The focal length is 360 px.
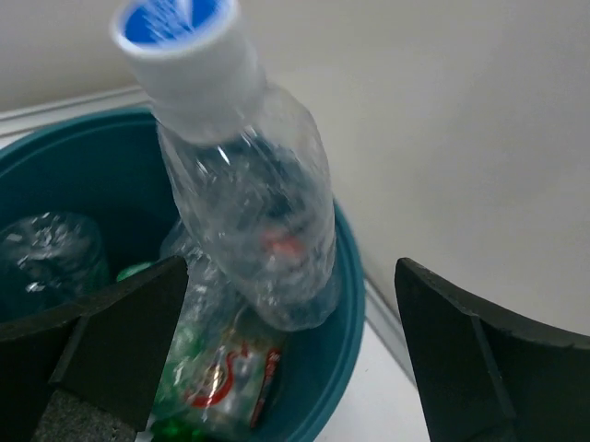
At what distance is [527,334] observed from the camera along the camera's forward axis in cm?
7.0

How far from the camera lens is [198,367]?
23.5 centimetres

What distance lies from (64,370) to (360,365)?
0.472 meters

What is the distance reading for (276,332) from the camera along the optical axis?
0.280 m

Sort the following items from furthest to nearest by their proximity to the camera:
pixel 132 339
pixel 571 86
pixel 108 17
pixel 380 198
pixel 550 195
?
1. pixel 108 17
2. pixel 380 198
3. pixel 550 195
4. pixel 571 86
5. pixel 132 339

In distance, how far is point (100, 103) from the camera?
600mm

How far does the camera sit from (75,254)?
238 millimetres

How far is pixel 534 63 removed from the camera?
0.287 metres

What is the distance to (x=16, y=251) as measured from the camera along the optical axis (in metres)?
0.224

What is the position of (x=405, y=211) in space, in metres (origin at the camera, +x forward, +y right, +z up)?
(0.460, 0.129, 0.009)

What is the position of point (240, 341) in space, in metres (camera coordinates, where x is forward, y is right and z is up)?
(0.255, -0.045, -0.087)

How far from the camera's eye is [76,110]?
1.901 ft

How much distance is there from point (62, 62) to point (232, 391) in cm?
57.2

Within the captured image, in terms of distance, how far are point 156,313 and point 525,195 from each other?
0.337 m

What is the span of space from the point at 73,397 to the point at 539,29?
35.7 centimetres

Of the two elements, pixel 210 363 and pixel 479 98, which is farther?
pixel 479 98

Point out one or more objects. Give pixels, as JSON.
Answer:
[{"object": "blue-capped bottle", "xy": [249, 212]}]

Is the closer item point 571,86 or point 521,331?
point 521,331
